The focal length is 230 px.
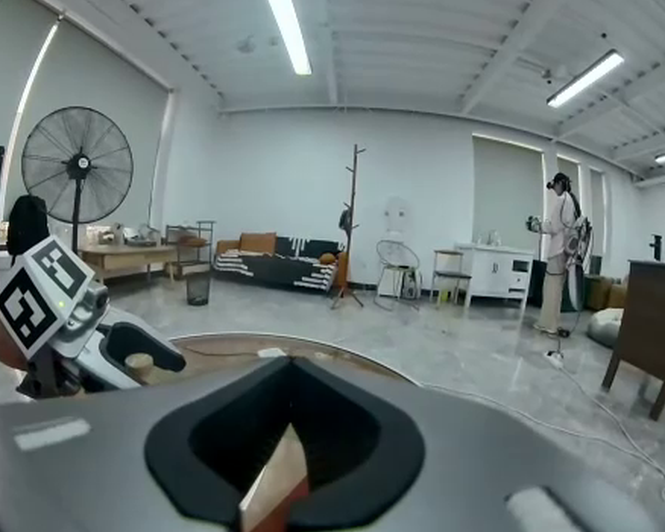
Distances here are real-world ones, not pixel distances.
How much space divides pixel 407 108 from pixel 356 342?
10.799ft

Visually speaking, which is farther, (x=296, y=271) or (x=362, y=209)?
(x=362, y=209)

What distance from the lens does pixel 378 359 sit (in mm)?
1408

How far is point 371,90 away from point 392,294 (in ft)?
9.71

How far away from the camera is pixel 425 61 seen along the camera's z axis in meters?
2.14

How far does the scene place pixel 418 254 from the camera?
10.881 ft

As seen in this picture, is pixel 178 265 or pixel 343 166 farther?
pixel 343 166

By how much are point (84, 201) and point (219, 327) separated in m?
1.34

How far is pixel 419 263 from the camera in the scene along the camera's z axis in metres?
3.33

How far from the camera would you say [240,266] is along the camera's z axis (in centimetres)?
280.7

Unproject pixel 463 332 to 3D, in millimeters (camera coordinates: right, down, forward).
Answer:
(1208, 608, 2000)

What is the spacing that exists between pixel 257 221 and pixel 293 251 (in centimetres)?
75.7

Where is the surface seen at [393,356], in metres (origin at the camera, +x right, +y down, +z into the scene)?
(0.408, 0.587, 1.468)

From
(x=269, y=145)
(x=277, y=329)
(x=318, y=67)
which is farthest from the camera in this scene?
(x=269, y=145)

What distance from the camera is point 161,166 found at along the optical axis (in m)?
2.30

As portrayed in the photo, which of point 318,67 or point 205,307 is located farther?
point 318,67

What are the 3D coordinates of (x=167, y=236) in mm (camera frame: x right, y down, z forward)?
(-2141, -366, 2510)

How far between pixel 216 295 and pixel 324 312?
3.781ft

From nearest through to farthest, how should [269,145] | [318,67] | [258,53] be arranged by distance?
[258,53] → [318,67] → [269,145]

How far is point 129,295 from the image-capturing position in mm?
1699

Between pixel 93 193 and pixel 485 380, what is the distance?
2771 mm

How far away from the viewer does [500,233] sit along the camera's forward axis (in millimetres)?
3340

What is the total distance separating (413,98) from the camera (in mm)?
2925
